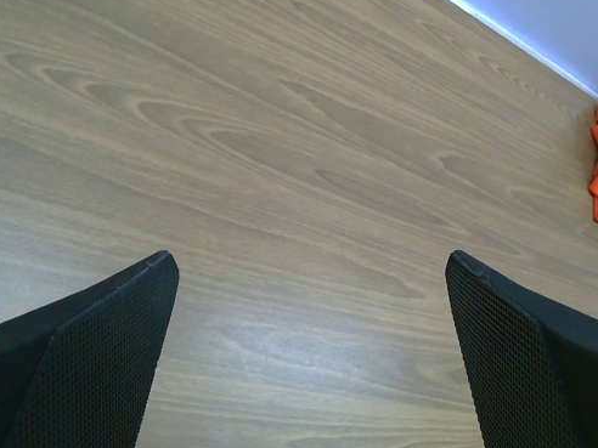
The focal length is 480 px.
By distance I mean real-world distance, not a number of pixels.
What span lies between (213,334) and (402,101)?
1.002ft

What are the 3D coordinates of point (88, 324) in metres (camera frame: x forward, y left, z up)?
(0.100, 0.043, -0.020)

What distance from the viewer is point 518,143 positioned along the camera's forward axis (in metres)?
0.565

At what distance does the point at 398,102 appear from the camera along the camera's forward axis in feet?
1.589

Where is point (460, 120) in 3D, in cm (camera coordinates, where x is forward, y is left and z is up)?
(52.4, -18.2, 11.7)

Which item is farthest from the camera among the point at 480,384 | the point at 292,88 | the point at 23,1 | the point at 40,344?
the point at 292,88

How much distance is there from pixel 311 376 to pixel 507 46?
511mm

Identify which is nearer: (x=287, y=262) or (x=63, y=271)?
(x=63, y=271)

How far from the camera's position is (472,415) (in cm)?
42.3

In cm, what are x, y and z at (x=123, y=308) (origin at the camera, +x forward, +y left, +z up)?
(11.5, 4.1, -2.0)

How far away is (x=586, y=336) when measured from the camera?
0.256 feet

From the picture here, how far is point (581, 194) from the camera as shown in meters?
0.601

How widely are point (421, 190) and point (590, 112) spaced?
0.397 m

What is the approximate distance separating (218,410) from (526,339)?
10.89 inches

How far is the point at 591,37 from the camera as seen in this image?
2.026ft

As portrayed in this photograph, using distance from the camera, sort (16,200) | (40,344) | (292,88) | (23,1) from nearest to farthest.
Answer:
(40,344) < (16,200) < (23,1) < (292,88)

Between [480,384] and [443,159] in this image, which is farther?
[443,159]

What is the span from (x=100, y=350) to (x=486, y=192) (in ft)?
1.581

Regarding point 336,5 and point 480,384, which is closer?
point 480,384

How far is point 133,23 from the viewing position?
0.371 m

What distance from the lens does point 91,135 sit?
0.335m

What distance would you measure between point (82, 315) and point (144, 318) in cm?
3.0

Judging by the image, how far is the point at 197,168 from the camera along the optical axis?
1.197 ft
